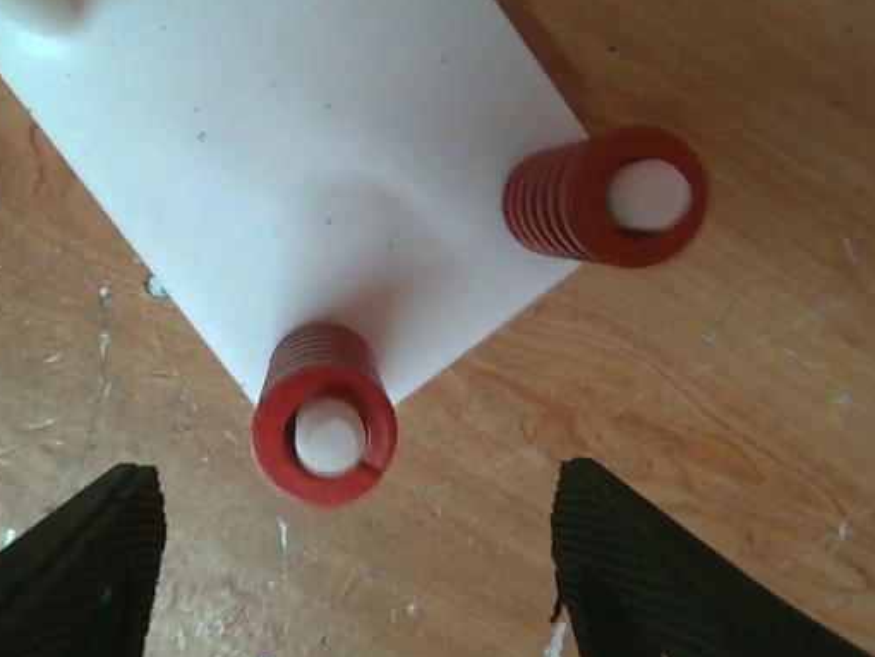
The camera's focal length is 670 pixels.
Looking at the wrist camera feed, what's the up/down separation between the white plate at 275,112 and the gripper's pointing line? No need to be exact. Write numbers in words. Three centimetres up
how far ahead of the gripper tips is the white plate at 275,112 along its axis
No need to be exact. Write numbers in words. Eleven centimetres
Should the TCP slide left or right to align with the white plate at 275,112? Left
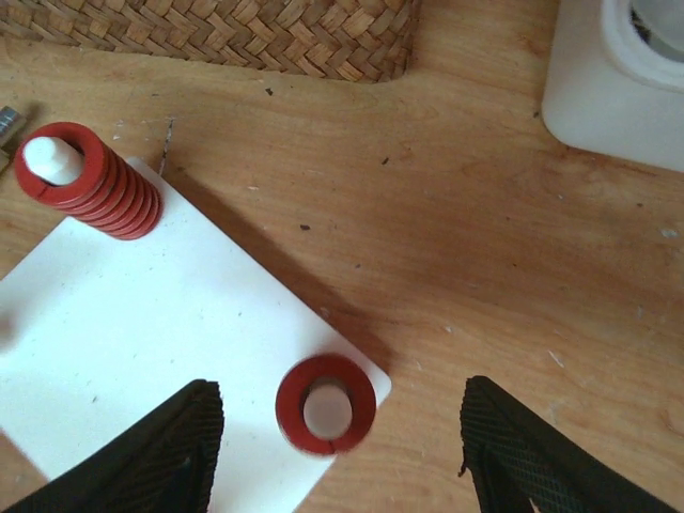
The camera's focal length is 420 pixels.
Looking at the wrist camera feed, what's the up/down separation between the large spring at 326,406 and the gripper's pointing line? No need to be exact. Write numbers in words. Two centimetres down
how far ahead of the gripper tips is the white plate at 159,342 along its axis
No need to be exact. Write numbers in words. Seven centimetres
Should the TCP slide left or right to align with the white plate at 159,342? Left
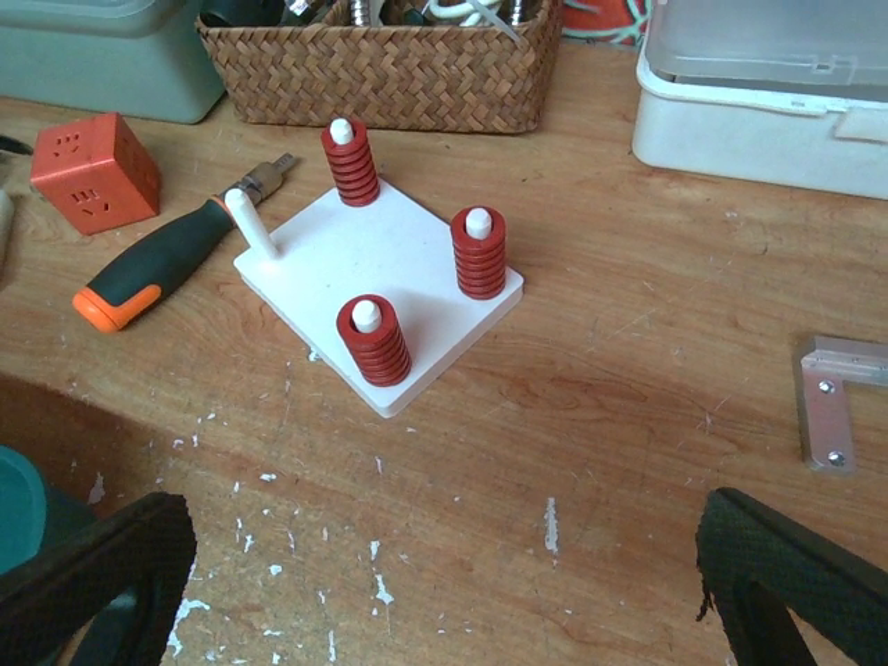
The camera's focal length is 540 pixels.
how far ahead of the gripper tips is the white peg board at 404,265 along its axis
No need to be exact. Write numbers in words. Twenty-six centimetres
Should the TCP slide left or right to align with the white peg board at 404,265? Left
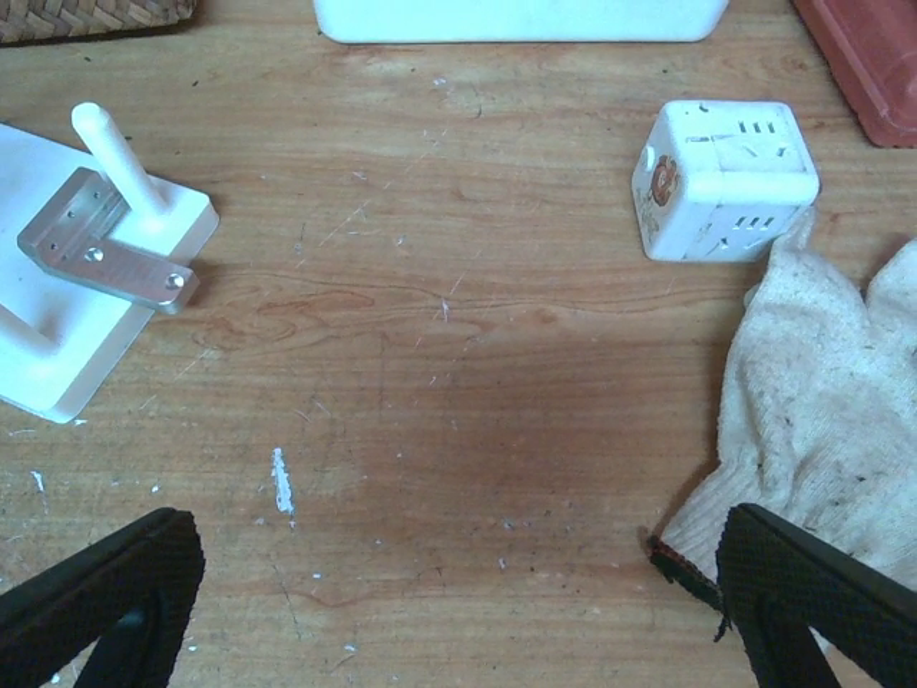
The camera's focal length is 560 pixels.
how far ahead of the gripper tips is the cloth glove at 838,414 along its axis
No need to be exact. Write numbers in words. Twelve centimetres
Should the TCP slide left or right to align with the cloth glove at 838,414? Right
